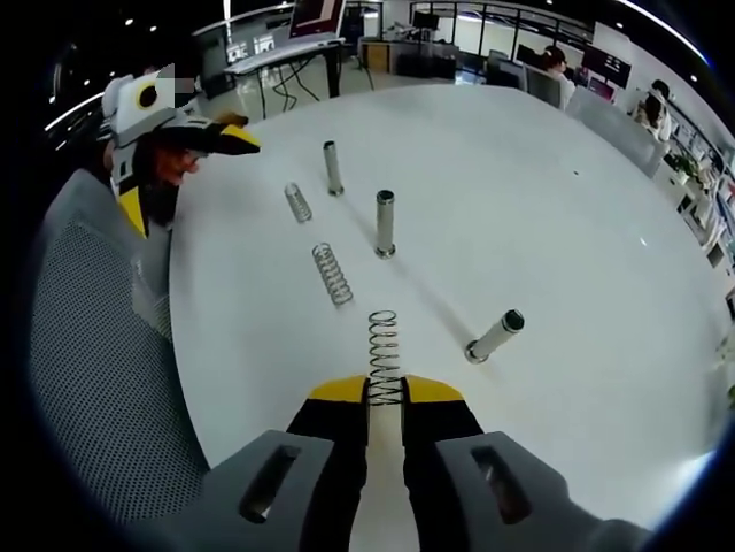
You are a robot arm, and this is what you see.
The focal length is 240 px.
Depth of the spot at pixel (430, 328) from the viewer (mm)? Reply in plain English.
Estimated at 161 mm.
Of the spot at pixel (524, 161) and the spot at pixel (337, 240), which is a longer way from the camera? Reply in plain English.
The spot at pixel (524, 161) lies farther out.
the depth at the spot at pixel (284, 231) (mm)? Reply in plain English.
The depth is 217 mm.
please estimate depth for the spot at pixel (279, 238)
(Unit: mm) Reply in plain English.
Depth: 213 mm.
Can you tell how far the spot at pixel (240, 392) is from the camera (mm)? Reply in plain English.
135 mm, roughly.
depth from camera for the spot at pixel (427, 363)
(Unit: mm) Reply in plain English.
About 147 mm from the camera.
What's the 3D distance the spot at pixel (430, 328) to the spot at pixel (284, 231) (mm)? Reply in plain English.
My estimate is 157 mm.
